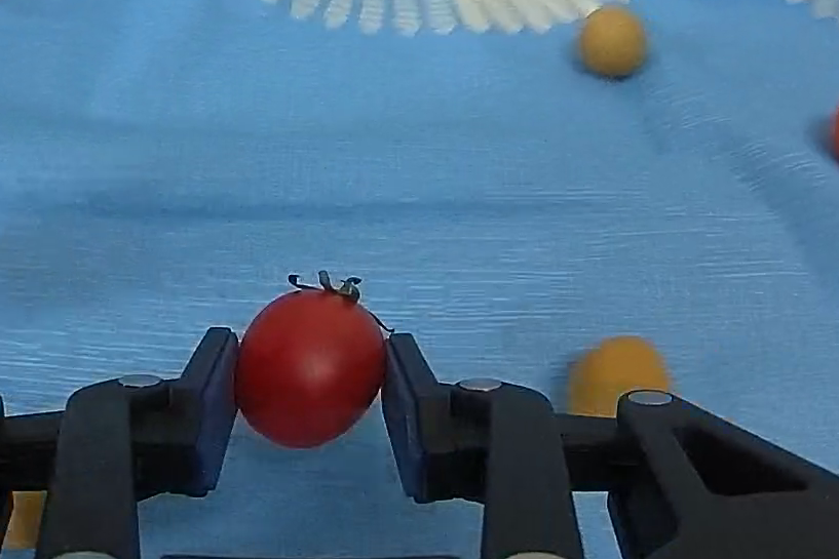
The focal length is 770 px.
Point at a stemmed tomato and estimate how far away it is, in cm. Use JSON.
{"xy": [311, 370], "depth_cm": 12.1}
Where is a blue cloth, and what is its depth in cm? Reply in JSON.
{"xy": [219, 140], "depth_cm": 24.4}
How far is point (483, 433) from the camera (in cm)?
9.4
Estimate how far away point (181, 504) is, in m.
0.154
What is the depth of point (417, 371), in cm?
11.3
